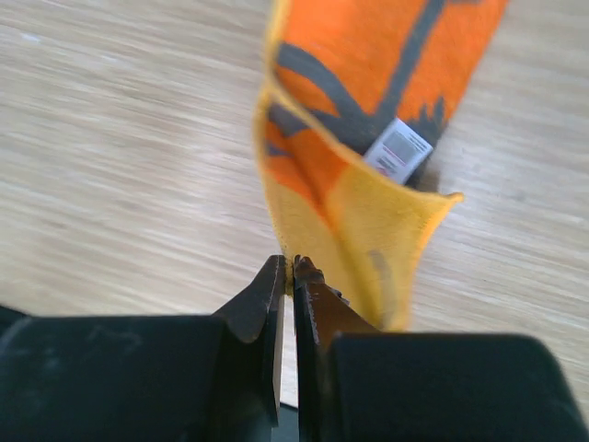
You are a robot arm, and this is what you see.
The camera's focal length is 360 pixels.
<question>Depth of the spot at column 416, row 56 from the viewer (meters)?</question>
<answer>0.221 m</answer>
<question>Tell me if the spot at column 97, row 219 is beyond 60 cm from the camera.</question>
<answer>no</answer>
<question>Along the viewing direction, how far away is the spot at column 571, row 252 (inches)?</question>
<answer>9.8 in</answer>
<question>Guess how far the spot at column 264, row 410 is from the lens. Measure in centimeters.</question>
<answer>8.3 cm</answer>
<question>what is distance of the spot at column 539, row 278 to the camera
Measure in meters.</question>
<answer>0.259 m</answer>
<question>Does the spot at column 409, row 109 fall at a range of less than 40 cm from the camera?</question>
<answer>yes</answer>
